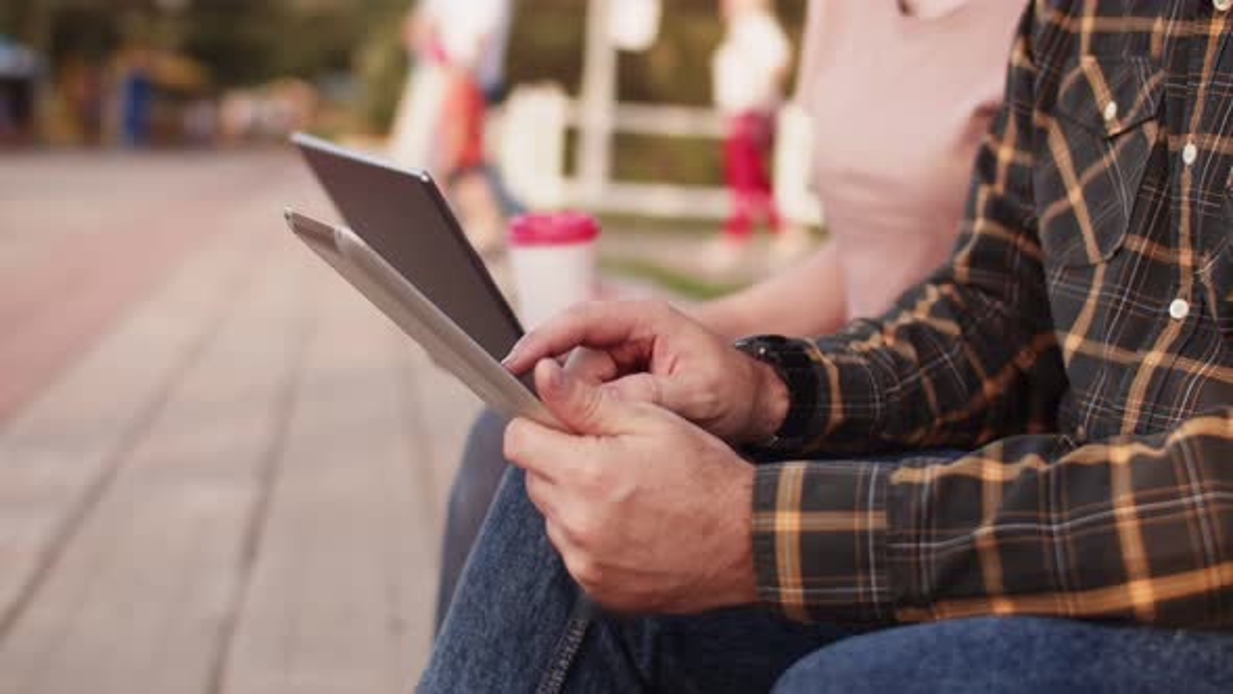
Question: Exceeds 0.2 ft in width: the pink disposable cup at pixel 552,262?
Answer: Yes

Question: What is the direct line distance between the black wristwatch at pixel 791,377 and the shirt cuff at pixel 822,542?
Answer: 1.0 ft

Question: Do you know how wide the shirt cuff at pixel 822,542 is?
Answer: 0.3 ft

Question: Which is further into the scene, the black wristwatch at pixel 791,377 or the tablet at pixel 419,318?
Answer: The black wristwatch

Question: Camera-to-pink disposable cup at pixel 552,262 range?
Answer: 6.7 ft

